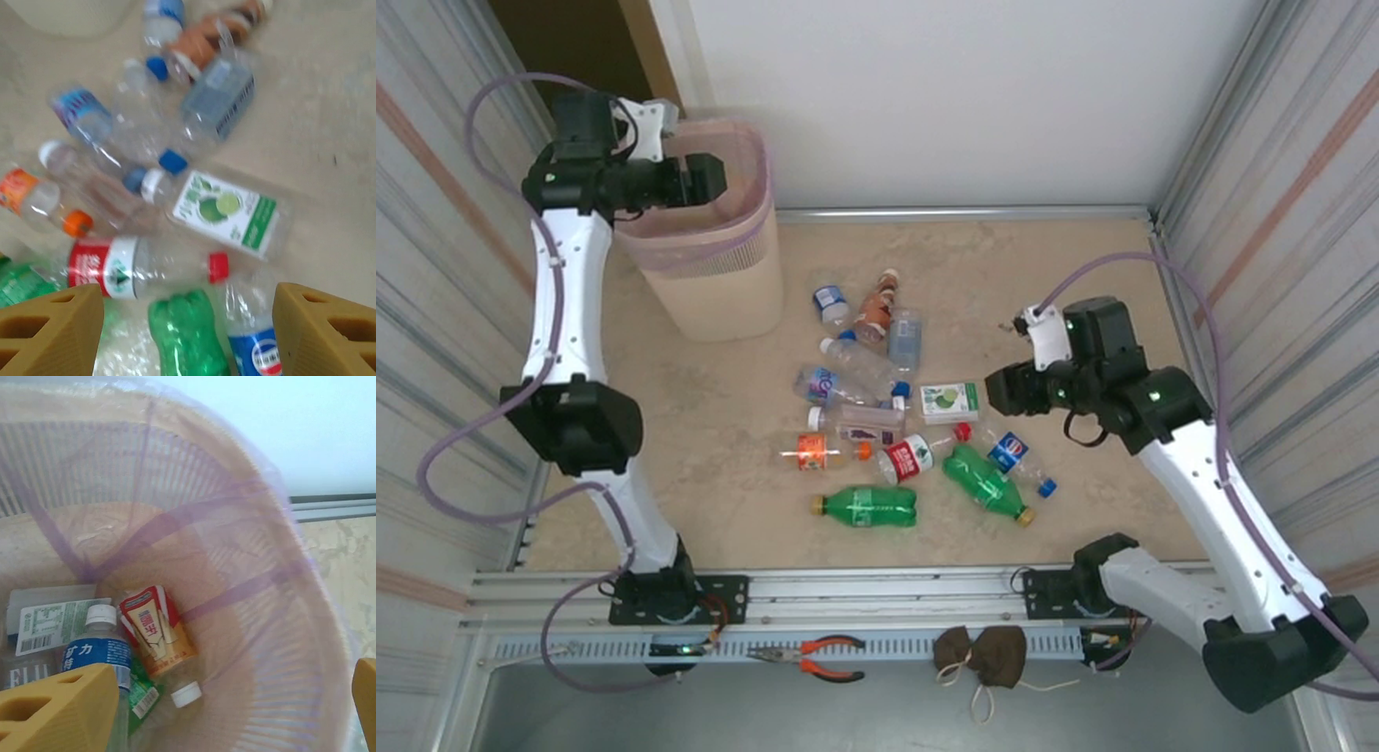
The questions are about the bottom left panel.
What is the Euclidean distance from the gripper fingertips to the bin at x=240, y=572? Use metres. 0.137m
